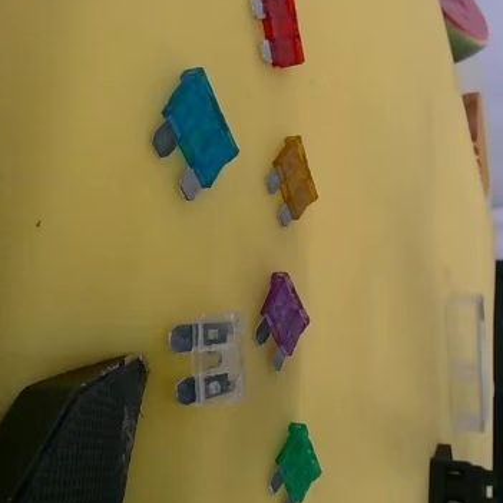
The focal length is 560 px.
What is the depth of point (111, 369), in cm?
8.2
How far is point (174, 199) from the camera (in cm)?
10.9
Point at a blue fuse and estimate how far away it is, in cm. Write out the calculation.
Location: (195, 128)
Edge pixels: (172, 93), (211, 184)
Span in pixels = √((211 − 172)² + (184 − 93)²) = 99 px
Physical span ≈ 1.9 cm
Depth = focal length × physical span ÷ span in pixels = 560 × 1.9 ÷ 99 = 10.7 cm
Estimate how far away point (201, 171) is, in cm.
11.3
